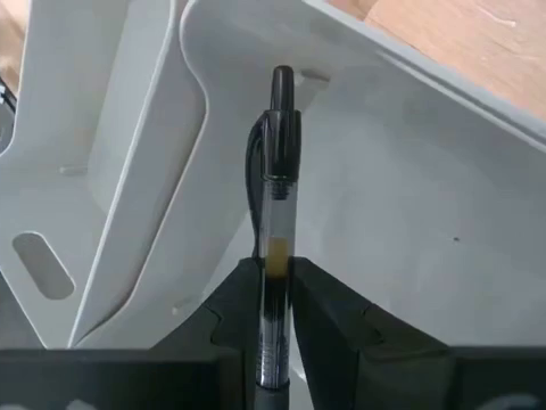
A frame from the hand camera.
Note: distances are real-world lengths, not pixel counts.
Straight-line distance, pixel 469,21 to pixel 22,286? 24.4 centimetres
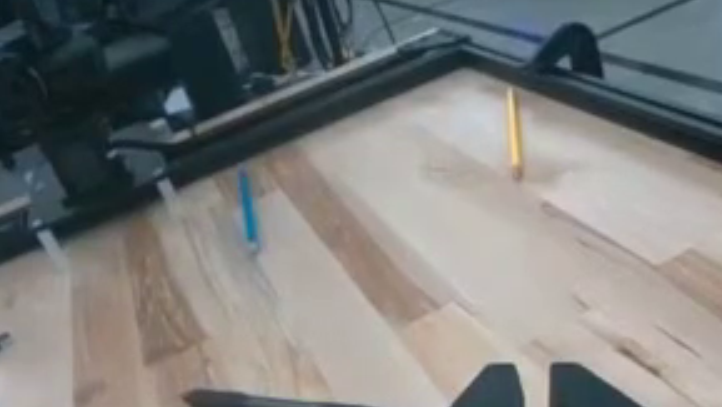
Straight-line distance, pixel 625,118 to pixel 528,28? 347.7 centimetres
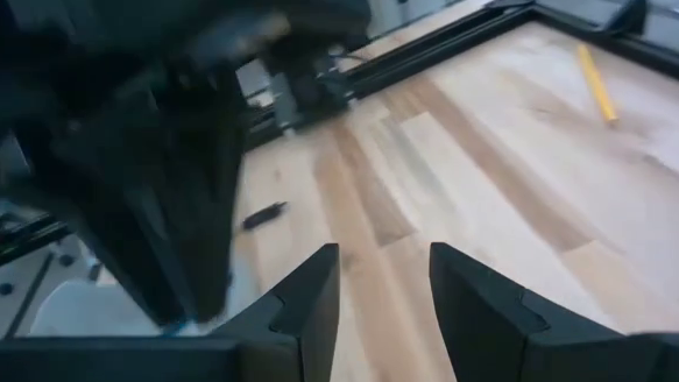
Straight-line distance, pixel 432,153 to pixel 439,40? 26.0 centimetres
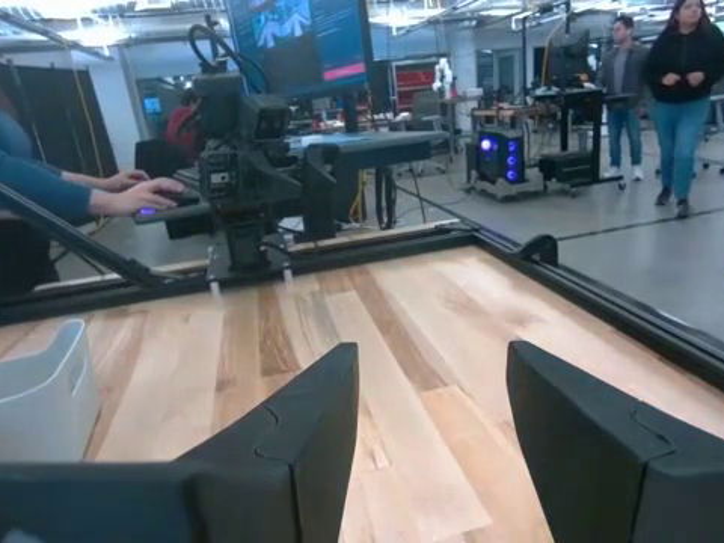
Straight-line distance, pixel 481,162 to pixel 569,444? 507.5 centimetres
